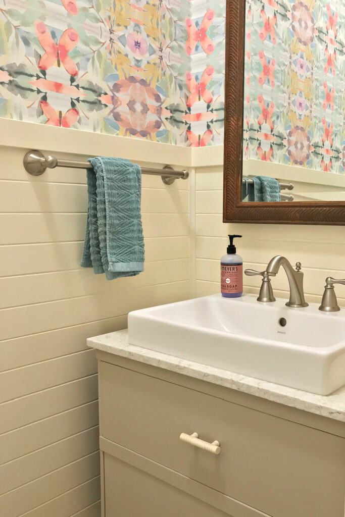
(1) Is the white drawer pull handle near (200, 443) in excess of 4 metres from the lens? Reply YES or NO.
Solution: NO.
(2) how far is the white drawer pull handle near (200, 443) from the soap dispenser bottle near (232, 272) in real life
Solution: Roughly 0.61 metres.
(3) Give me the depth of the folded teal towel near (114, 218).
Solution: Roughly 2.04 metres.
(4) is the camera less than 3.9 metres away from the surface at (338, 18)
Reply YES or NO.
Solution: YES.
(5) distance the surface at (315, 211) and the folded teal towel near (114, 218)
Solution: Roughly 0.58 metres.
